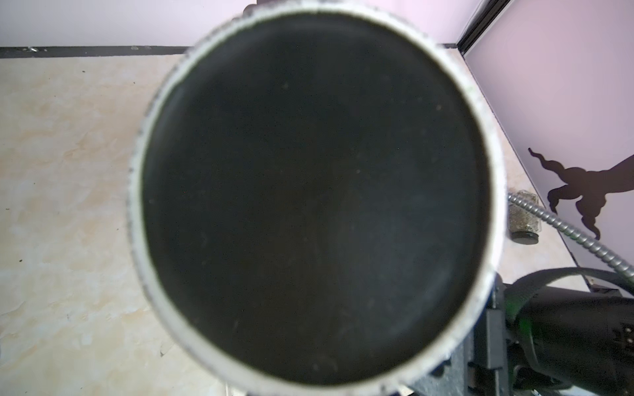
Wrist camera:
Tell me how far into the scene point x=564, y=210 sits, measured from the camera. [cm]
57.3 centimeters from the camera.
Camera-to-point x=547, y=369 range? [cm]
Around 14.5 centimeters.
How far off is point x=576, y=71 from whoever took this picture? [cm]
The camera is 51.2 centimeters from point x=576, y=71.
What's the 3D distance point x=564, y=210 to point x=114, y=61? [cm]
Just about 110.6 centimeters.
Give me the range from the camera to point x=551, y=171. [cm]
58.5 centimeters.
